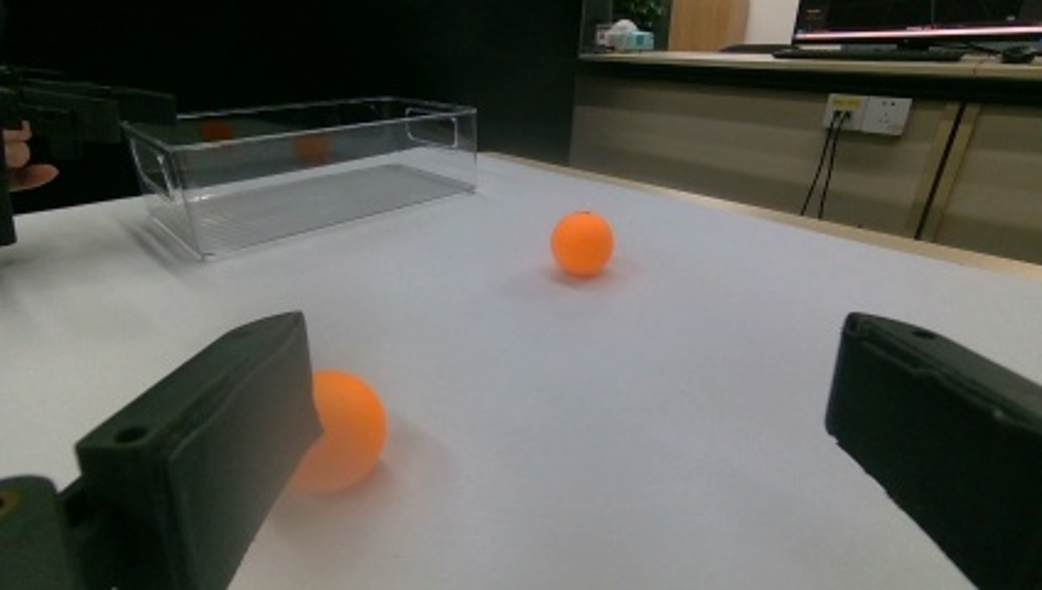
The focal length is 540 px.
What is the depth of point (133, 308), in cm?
30.8
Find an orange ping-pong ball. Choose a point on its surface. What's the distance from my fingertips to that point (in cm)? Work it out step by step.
Where the fingertips would meet: at (562, 325), depth ~ 11.2 cm
Orange ping-pong ball: at (342, 458), depth ~ 17.1 cm
Ahead = object depth - fingertip depth = 17.1 - 11.2 = 5.9 cm
Right of the fingertips ~ -6.6 cm
Down from the fingertips ~ 4.6 cm
Total distance = sqrt(ahead**2 + right**2 + down**2) = sqrt(5.9**2 + (-6.6)**2 + 4.6**2) = 10.0 cm
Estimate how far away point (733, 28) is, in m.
2.716
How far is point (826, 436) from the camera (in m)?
0.208
